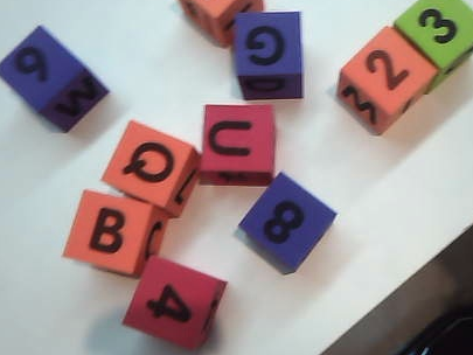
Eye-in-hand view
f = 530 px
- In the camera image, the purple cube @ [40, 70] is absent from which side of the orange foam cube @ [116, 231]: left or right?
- right
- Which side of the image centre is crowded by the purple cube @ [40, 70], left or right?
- left
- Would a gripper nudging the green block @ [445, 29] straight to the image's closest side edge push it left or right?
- right
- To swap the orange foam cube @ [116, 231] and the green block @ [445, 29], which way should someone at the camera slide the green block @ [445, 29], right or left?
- left
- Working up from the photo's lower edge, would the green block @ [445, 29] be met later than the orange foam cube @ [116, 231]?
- yes
